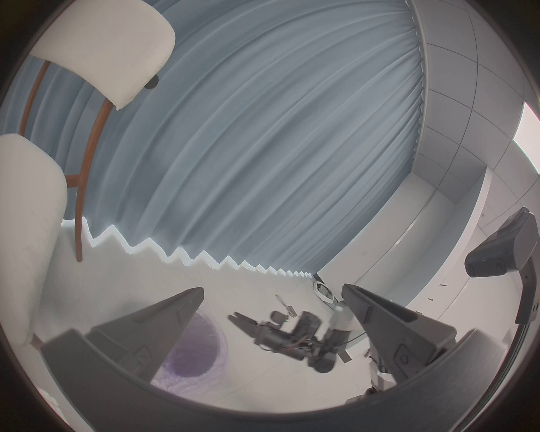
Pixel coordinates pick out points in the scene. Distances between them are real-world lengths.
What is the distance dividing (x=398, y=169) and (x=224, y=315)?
8.179 ft

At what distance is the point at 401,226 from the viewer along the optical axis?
1.873m

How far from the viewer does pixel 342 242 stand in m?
2.024

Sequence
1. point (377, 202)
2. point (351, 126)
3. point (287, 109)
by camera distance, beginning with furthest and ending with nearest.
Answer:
point (377, 202)
point (351, 126)
point (287, 109)

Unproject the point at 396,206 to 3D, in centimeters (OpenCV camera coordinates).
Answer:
(213.4, -17.8, 197.2)

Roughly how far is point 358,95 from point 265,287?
1556 millimetres

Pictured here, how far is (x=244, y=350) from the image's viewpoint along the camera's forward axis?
58.9 cm

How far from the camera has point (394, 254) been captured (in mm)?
1852

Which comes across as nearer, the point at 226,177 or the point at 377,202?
the point at 226,177

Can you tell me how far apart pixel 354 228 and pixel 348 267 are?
0.714m

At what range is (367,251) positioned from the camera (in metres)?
2.083

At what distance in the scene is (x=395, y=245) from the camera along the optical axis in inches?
73.52

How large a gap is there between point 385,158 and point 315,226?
101.5 cm

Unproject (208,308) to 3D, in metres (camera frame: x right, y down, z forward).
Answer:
(-0.337, 0.500, 0.681)

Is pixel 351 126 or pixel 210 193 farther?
pixel 351 126

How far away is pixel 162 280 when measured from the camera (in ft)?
1.927

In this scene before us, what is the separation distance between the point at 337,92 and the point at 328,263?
2387 mm

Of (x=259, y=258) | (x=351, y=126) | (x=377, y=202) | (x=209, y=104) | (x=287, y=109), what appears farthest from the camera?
(x=377, y=202)

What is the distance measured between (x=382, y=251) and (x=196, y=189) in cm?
263.8

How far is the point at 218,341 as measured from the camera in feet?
1.151

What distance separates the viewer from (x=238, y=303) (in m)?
0.858

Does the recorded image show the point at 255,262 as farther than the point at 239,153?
Yes

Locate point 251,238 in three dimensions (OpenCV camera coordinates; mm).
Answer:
(-132, 160, 1046)
